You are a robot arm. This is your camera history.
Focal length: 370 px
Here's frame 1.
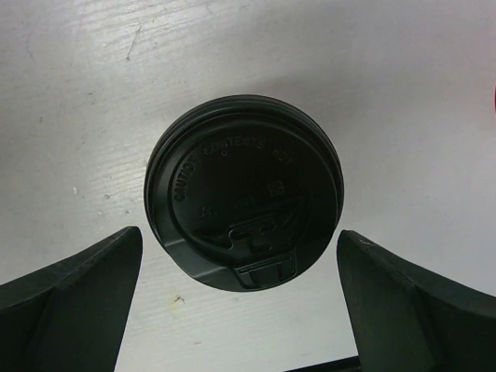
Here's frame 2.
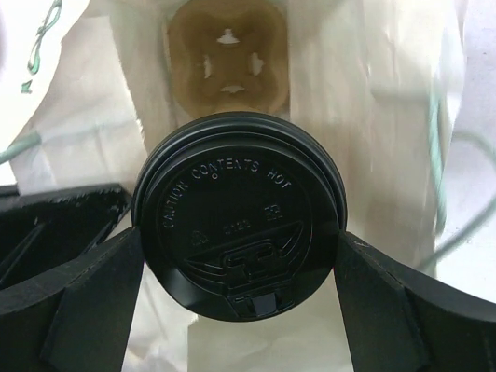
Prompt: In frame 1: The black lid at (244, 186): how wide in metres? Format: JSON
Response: {"answer_m": 0.085}

